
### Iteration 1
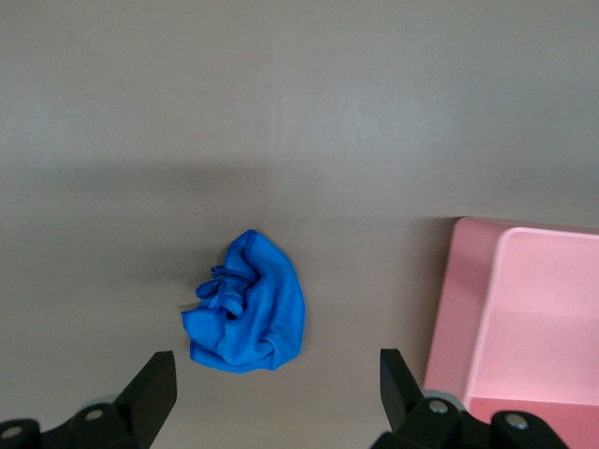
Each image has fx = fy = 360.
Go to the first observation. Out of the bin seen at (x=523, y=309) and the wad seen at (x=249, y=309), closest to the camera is the wad.
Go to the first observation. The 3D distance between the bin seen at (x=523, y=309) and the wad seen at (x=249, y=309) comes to three hundred eighteen millimetres.

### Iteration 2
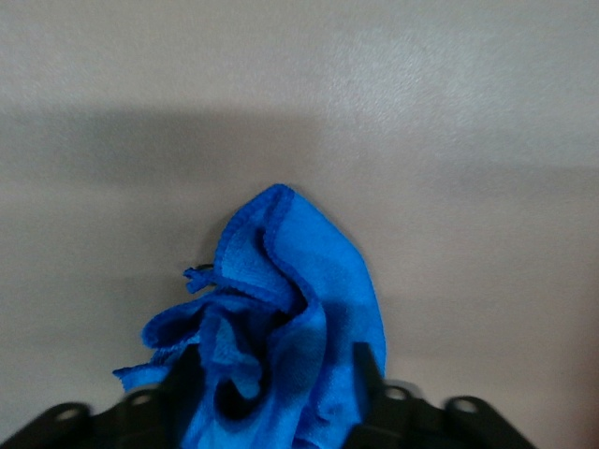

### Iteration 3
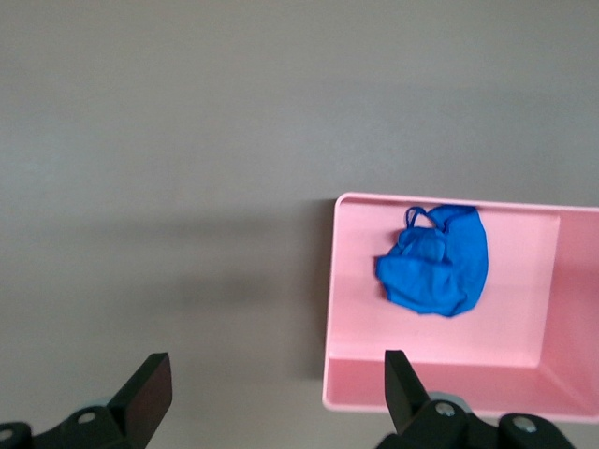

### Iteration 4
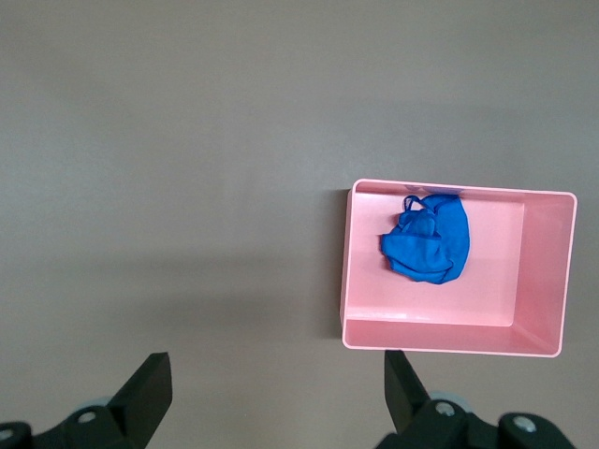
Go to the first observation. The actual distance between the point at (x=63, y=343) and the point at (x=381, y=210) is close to three hundred eighty-seven millimetres.
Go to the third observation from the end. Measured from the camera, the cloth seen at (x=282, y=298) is one hundred fifty-three millimetres away.
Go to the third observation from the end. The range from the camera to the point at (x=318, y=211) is one hundred sixty-five millimetres.
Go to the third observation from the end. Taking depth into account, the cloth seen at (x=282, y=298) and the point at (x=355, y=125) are eighty-three millimetres apart.
